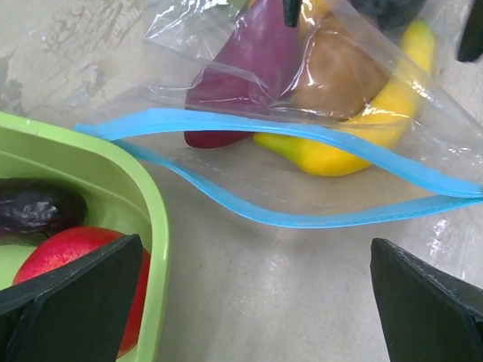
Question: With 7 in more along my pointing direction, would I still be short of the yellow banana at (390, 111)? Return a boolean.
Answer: False

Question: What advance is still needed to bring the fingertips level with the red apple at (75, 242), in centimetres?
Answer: Something like 2.9 cm.

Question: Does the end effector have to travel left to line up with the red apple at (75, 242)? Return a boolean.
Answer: True

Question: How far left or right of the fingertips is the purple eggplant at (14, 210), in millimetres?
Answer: It comes to 150 mm left.

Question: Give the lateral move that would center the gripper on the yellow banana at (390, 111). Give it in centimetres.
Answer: Something like 8.8 cm right.

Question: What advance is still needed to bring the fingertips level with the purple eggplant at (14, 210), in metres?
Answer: Approximately 0.062 m.

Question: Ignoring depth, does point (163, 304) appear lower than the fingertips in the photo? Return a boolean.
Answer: True.

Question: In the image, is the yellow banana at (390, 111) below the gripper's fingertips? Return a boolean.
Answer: False.

